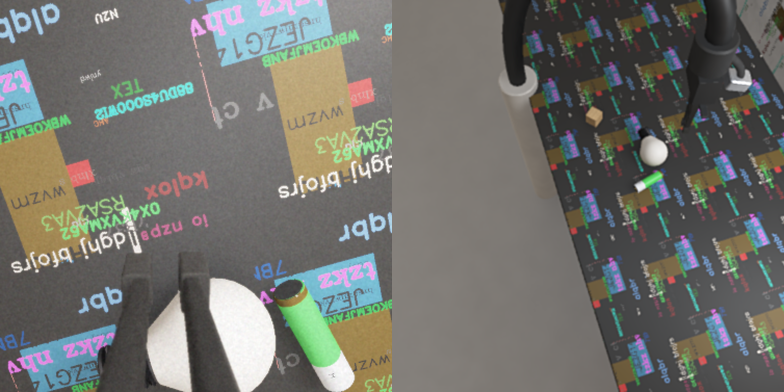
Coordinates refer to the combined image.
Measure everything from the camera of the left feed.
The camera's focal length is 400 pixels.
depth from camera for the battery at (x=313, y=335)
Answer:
Somewhere near 22.2 cm.
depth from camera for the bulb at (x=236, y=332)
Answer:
Somewhere near 18.0 cm.
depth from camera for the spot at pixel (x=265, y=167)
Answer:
Somewhere near 21.6 cm.
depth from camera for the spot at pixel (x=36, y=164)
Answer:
Somewhere near 20.2 cm.
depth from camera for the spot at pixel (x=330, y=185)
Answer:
Somewhere near 22.2 cm.
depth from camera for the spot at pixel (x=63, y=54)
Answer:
Somewhere near 19.1 cm.
